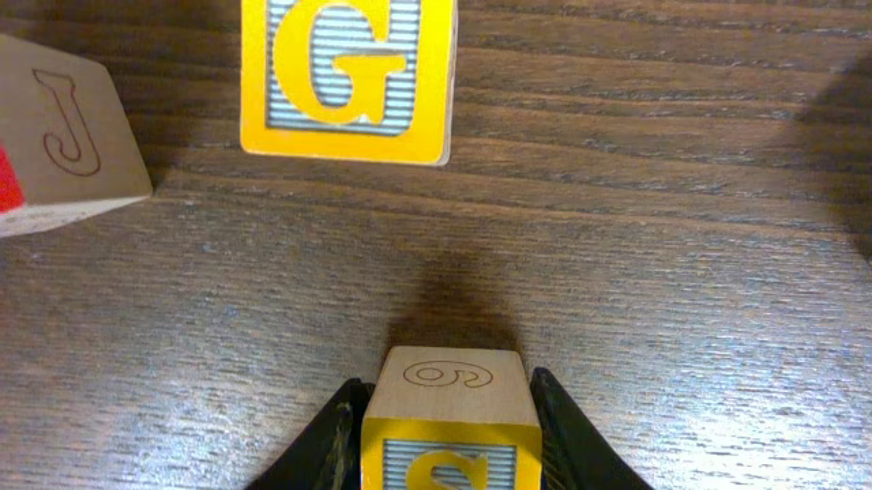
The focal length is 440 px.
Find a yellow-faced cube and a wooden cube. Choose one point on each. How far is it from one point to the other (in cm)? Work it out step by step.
Yellow-faced cube: pixel (319, 46), depth ~ 6.8 cm
Wooden cube: pixel (453, 433), depth ~ 7.1 cm
Gap across the image ~ 6.5 cm
Depth gap = 7.1 - 6.8 = 0.3 cm
Straight-line distance = sqrt(gap across the image**2 + depth gap**2) = sqrt(6.5**2 + 0.3**2) = 6.5 cm
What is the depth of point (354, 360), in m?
0.107
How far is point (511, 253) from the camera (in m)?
0.101
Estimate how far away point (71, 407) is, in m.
0.115
